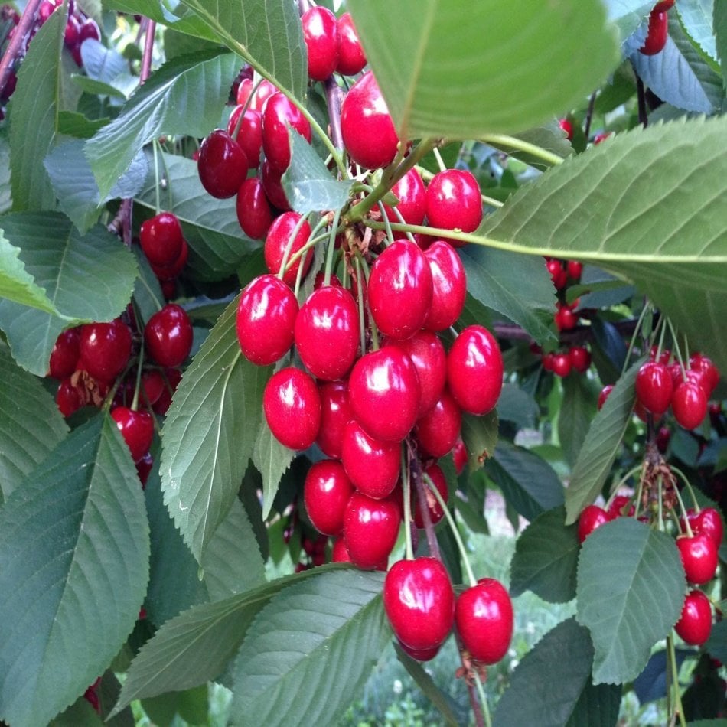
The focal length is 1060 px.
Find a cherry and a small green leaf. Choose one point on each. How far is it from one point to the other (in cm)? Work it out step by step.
Cherry: pixel (400, 289), depth ≈ 25.4 cm
Small green leaf: pixel (628, 595), depth ≈ 39.1 cm
Offset across the image ≈ 13.7 cm
Depth offset = 39.1 - 25.4 = 13.7 cm
Total distance = sqrt(offset across the image^2 + depth offset^2) = sqrt(13.7^2 + 13.7^2) = 19.4 cm
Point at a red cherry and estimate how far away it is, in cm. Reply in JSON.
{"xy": [368, 125], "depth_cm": 25.2}
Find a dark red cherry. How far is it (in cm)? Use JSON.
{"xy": [266, 320], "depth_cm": 27.0}
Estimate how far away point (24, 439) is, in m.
0.352
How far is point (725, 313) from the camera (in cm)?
23.8
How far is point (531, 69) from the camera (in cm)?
19.2
